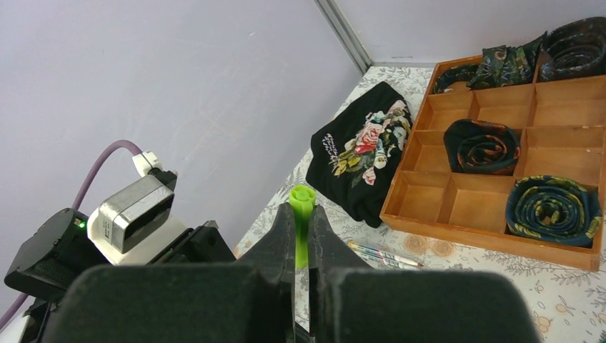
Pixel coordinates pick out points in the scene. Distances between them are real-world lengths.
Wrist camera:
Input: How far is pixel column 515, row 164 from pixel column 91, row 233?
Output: Approx. 47.1 centimetres.
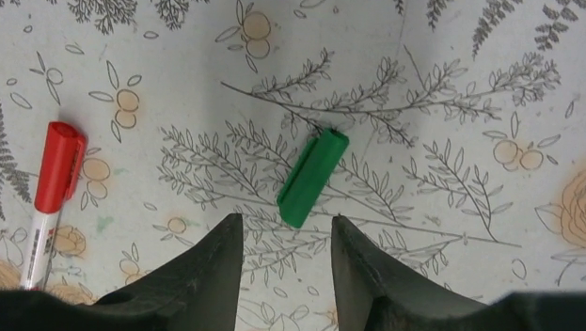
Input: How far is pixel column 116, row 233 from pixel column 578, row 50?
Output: Approx. 20.1 centimetres.
